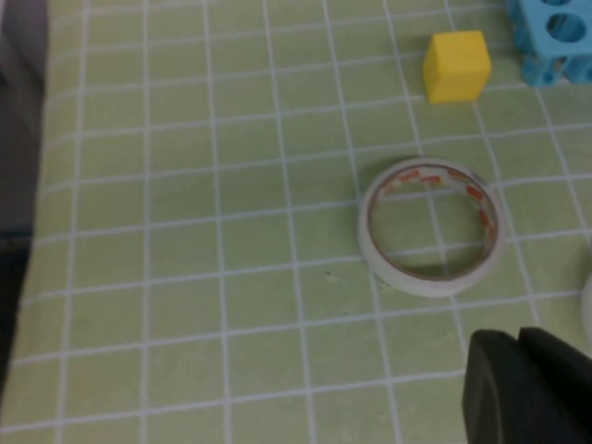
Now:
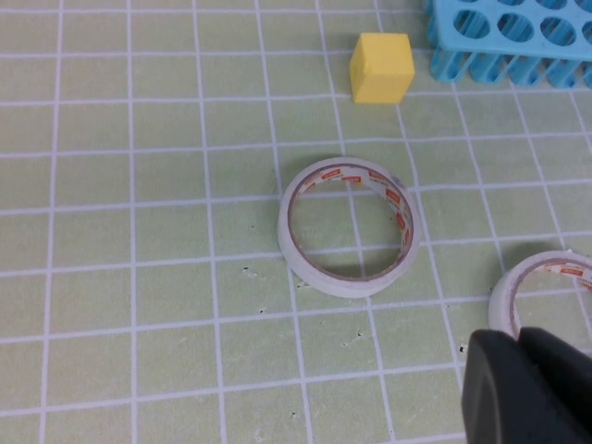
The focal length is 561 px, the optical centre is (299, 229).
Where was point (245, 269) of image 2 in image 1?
[327, 273]
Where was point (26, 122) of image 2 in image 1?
[121, 148]
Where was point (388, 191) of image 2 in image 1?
[469, 188]
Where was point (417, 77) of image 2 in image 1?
[495, 72]
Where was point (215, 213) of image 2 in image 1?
[295, 220]
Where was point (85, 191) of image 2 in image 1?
[175, 208]
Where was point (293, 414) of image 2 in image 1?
[380, 415]
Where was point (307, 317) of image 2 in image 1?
[391, 318]
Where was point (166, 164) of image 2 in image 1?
[247, 177]
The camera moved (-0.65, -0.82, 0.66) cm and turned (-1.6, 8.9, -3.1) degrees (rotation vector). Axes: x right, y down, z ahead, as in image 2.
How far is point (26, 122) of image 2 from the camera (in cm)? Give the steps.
In image 1: (121, 148)
Lens distortion: small
Corrected for the turn = (121, 148) rotated by (1.6, -8.9, 3.1) degrees = (24, 113)
Parallax in y = 113 - 122 = -9 px, too small to triangulate
Estimated depth ~ 41.7 cm
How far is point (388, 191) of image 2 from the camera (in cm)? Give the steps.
In image 1: (469, 188)
Lens distortion: small
Corrected for the turn = (469, 188) rotated by (1.6, -8.9, 3.1) degrees = (380, 181)
Parallax in y = 181 - 191 = -10 px
Pixels from centre = 181 - 229 = -48 px
Depth = (focal length * move down - pixels from centre * move ahead) / parallax = (561 * (-0.82) - (-48) * 0.66) / (-10) = (-460.02 - (-31.68)) / (-10) = -428.34 / (-10) = 42.8 cm
